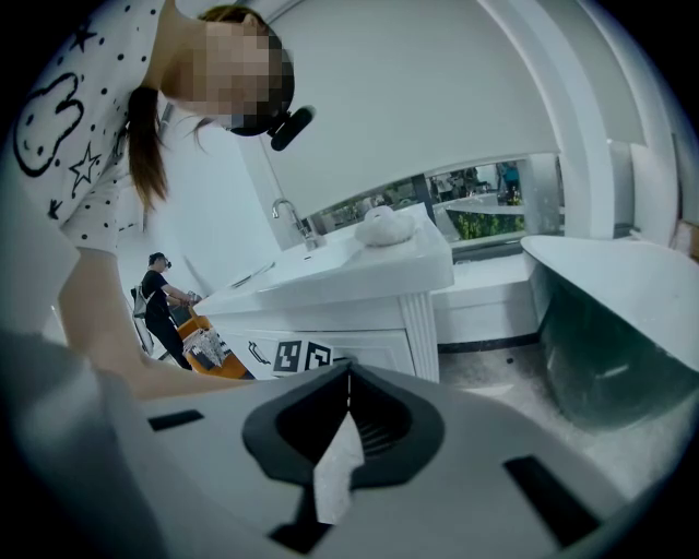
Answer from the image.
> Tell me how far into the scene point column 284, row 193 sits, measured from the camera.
36.0 in
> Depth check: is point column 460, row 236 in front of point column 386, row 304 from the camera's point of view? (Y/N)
N
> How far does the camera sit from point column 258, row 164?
30.9 in
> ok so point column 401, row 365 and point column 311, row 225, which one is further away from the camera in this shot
point column 311, row 225
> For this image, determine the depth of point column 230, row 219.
36.5 in
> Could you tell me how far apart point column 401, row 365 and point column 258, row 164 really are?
46.7 in
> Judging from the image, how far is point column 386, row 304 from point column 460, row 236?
57.6 in
